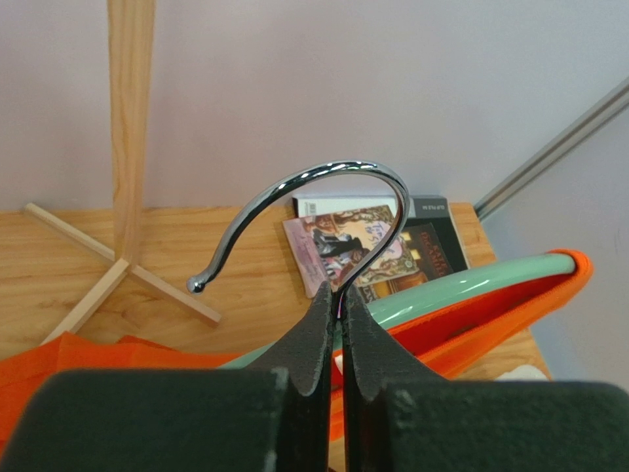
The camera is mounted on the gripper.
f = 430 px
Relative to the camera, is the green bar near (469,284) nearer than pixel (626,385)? Yes.
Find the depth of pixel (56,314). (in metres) Roughly 0.508 m.
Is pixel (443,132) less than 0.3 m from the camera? No.
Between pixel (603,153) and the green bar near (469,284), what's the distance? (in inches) Roughly 27.2 in.
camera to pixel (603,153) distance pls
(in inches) Roughly 27.0 in.
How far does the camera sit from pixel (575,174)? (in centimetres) Roughly 73.2 cm.
